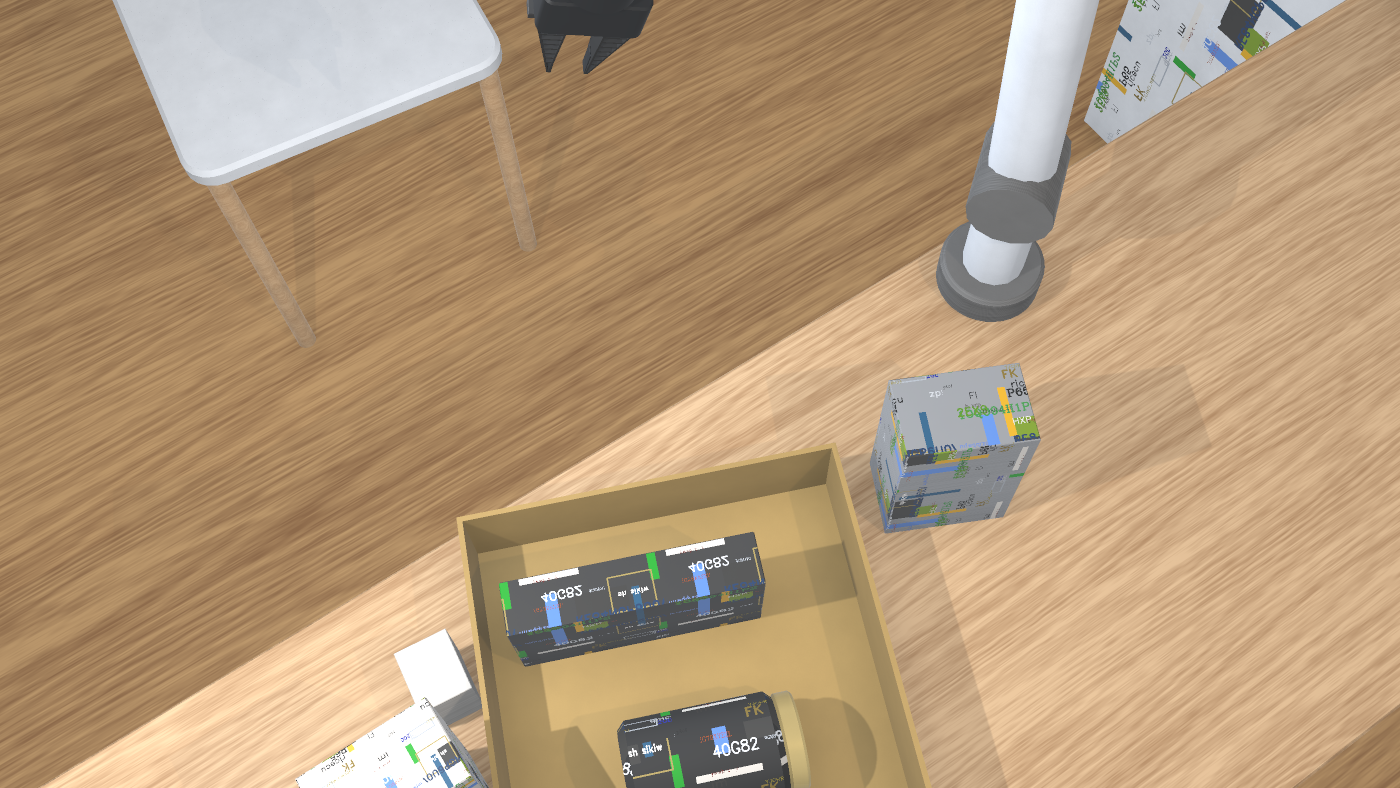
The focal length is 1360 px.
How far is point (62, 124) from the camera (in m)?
2.339
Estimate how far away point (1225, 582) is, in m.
1.092
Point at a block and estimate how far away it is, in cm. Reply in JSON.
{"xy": [439, 676], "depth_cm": 100.9}
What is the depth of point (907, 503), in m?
1.061
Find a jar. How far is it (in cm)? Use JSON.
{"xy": [718, 745], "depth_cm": 96.0}
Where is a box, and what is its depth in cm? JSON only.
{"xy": [952, 447], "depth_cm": 98.2}
